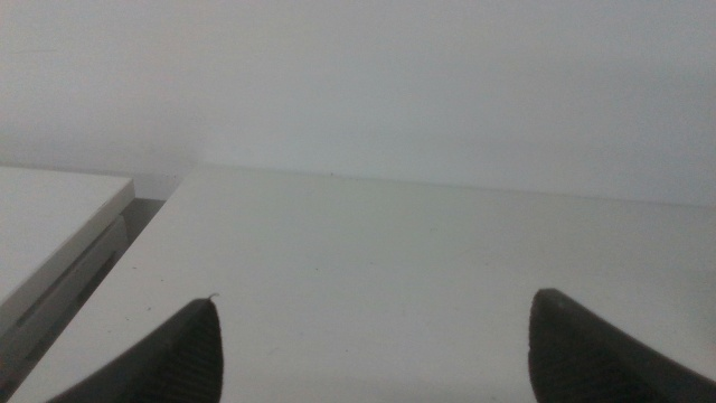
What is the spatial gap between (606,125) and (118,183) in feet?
1.936

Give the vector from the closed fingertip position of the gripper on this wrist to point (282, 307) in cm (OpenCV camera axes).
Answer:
(-7.0, 5.6, 29.9)

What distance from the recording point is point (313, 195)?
608mm

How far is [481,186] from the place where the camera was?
2.194 feet

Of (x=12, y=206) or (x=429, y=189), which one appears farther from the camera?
(x=429, y=189)

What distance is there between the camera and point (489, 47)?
1.929ft

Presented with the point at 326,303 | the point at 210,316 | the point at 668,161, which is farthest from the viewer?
the point at 668,161

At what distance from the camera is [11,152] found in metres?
0.667

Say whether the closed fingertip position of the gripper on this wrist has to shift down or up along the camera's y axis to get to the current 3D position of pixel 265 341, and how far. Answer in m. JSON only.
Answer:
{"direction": "down", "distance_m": 0.075}

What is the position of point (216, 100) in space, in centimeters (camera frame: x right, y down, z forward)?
(-18.1, -12.8, 62.4)

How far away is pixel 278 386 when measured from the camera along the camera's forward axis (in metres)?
0.343

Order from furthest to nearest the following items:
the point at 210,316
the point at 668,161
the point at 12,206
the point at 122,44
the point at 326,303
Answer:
the point at 668,161 → the point at 122,44 → the point at 12,206 → the point at 326,303 → the point at 210,316

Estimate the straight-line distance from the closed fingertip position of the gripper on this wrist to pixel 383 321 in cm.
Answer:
30.0

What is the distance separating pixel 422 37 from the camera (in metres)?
0.586

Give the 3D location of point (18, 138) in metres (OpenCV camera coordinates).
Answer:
(-0.447, -0.085, 0.657)

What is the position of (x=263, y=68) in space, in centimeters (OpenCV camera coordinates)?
(-11.9, -16.1, 60.5)

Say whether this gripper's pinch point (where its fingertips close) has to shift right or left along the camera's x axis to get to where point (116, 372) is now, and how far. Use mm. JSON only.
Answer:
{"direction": "left", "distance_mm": 44}

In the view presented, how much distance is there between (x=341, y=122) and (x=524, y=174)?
245mm

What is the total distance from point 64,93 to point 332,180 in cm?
34.7

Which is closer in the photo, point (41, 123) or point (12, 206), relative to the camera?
point (12, 206)

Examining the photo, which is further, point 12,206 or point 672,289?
point 12,206

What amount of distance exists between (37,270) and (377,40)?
414 mm

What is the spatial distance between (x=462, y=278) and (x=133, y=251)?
1.011 ft

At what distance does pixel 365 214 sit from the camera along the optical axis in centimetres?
57.7

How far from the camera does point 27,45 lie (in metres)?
0.601

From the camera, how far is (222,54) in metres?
0.598

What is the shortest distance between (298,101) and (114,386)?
22.35 inches
